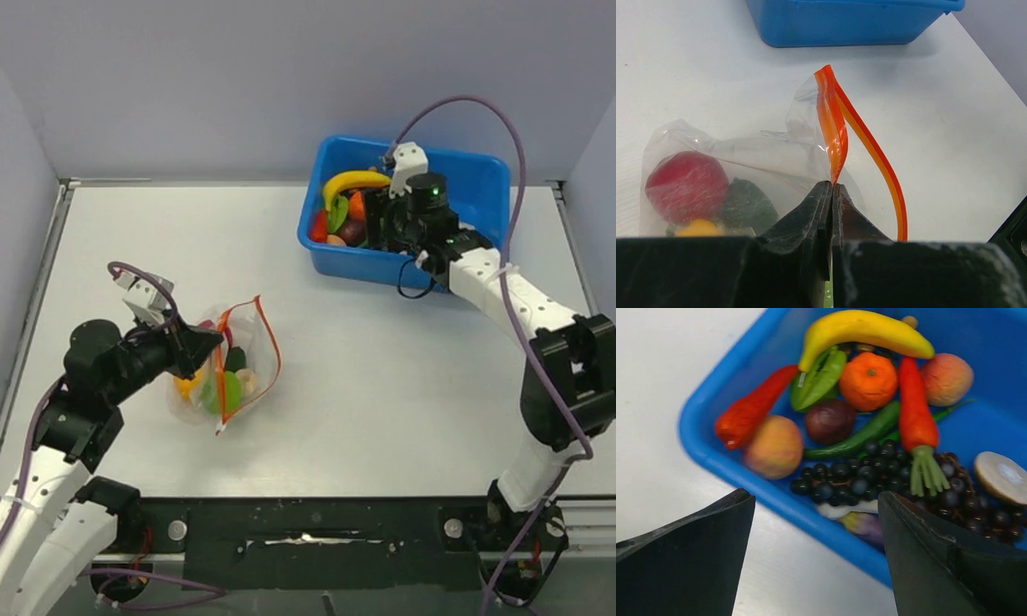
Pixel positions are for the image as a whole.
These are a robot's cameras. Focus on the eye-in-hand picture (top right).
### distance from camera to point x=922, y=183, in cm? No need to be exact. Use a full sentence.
Seen from the camera, point x=922, y=183 lies at a depth of 44 cm.

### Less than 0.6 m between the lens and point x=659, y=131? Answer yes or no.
Yes.

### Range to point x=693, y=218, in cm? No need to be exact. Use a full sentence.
Point x=693, y=218 has a depth from the camera of 28 cm.

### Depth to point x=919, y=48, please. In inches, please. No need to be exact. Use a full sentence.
Point x=919, y=48 appears at a camera distance of 23 in.

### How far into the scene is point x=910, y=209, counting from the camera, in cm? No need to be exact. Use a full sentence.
Looking through the camera, point x=910, y=209 is about 41 cm away.

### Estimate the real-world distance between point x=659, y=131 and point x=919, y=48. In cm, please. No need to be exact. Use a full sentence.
Measured in 3D, the distance from point x=659, y=131 to point x=919, y=48 is 52 cm.

